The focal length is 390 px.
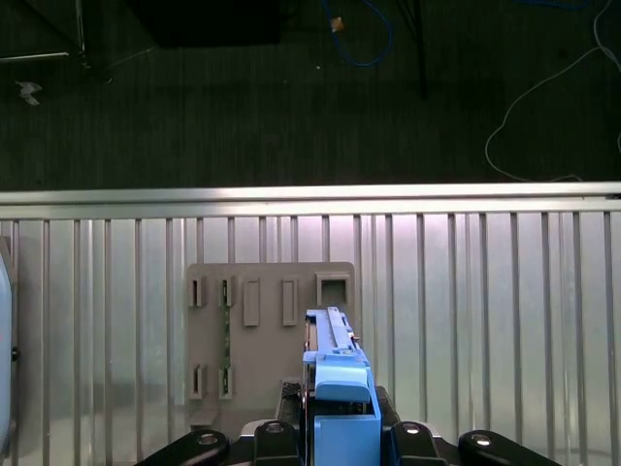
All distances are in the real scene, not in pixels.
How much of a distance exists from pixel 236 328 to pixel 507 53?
1374 mm

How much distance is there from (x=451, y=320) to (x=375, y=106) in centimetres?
99.3

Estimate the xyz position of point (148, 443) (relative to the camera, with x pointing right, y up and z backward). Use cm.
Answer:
(-20.4, -25.9, -48.0)

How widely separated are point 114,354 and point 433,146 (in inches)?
45.40

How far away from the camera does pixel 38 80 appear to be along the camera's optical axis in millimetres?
1306

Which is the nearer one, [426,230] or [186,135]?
[426,230]

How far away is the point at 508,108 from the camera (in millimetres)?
1312

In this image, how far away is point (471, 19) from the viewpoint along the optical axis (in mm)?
1323

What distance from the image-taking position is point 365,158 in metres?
1.301

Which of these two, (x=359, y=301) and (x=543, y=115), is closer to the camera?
(x=359, y=301)

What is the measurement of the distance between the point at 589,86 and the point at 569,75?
8.1cm

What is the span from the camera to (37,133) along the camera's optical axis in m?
1.302

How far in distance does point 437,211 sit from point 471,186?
0.053 metres

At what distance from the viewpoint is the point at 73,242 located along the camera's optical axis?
0.485 m

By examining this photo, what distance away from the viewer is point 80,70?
4.283 ft

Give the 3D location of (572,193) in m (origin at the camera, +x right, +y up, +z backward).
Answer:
(0.334, 0.056, -0.484)

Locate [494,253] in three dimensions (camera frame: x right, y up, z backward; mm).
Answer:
(233, -20, -485)

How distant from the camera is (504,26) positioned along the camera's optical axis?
4.342ft

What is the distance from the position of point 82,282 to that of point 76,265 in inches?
0.96

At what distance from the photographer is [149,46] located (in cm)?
130.7
